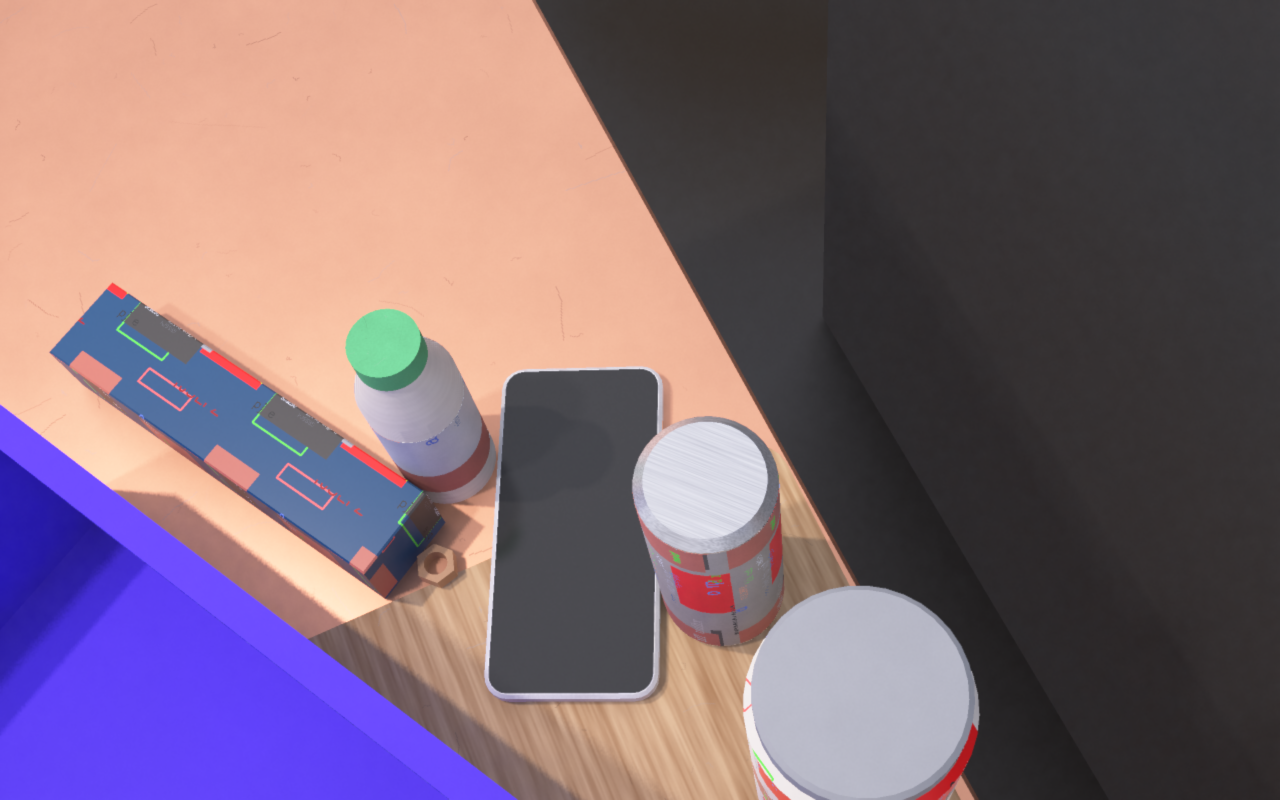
Estimate the distance from the camera to the spot at column 211, row 214. (Unit: cm) Answer in a sentence. From where the picture was taken, the spot at column 211, row 214 is about 77.8 centimeters away.
What's the camera's distance to the bottle at column 419, row 407? (Unit: cm) Answer in a sentence. The distance between the lens and the bottle at column 419, row 407 is 61.6 centimeters.
Looking at this photo, what's the depth of the phone at column 573, row 539? (Unit: cm) Answer in a sentence. Relative to the camera, the phone at column 573, row 539 sits at a depth of 67.8 centimeters.
I want to know how far the can at column 713, row 527 is from the camera. (Unit: cm) Answer in a sentence. The distance between the lens and the can at column 713, row 527 is 54.1 centimeters.
Give me the range from the camera to the nut at column 433, row 555. (Unit: cm) Answer in a sentence. Relative to the camera, the nut at column 433, row 555 sits at a depth of 68.5 centimeters.
